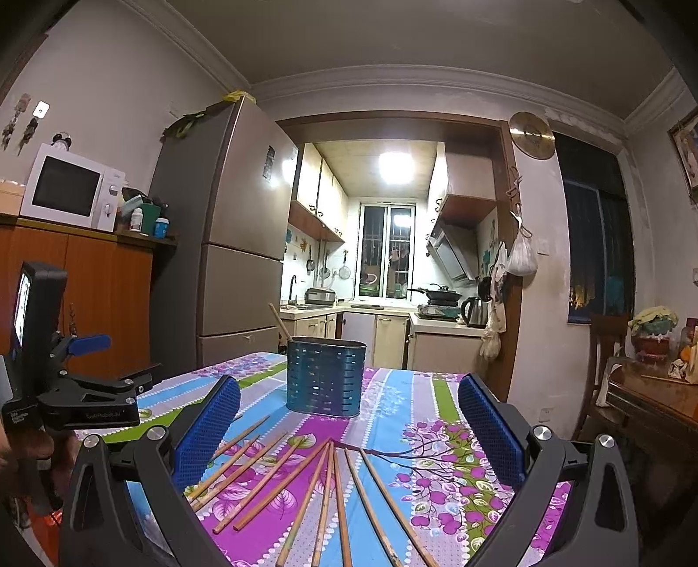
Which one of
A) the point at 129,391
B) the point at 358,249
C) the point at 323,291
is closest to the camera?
the point at 129,391

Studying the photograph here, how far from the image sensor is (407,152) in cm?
233.8

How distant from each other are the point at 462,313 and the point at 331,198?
1.911 meters

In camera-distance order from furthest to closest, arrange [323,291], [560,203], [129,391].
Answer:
[323,291] → [560,203] → [129,391]

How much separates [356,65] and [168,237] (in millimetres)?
1641

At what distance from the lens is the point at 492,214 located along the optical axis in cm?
176.4

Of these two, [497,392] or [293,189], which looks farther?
[293,189]

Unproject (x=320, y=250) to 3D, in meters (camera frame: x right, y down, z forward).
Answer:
(-0.385, -0.457, 3.699)

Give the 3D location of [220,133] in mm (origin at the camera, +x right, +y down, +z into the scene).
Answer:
(-552, -657, 941)

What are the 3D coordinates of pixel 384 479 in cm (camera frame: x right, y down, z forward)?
(4.6, 24.3, 27.0)

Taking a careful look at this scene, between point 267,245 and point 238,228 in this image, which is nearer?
point 238,228

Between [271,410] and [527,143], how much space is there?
1895 mm

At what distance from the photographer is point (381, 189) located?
132.53 inches

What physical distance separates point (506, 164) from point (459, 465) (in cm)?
161.7

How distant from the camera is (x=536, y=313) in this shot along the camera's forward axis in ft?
4.013

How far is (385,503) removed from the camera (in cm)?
22.3

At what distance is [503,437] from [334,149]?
270.4 cm

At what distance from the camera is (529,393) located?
1.195 m

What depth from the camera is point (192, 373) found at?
57.8 centimetres

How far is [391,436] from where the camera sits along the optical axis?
38.6cm

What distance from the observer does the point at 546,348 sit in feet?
3.924

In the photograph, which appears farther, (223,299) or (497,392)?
(497,392)

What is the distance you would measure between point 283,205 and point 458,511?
1421 mm
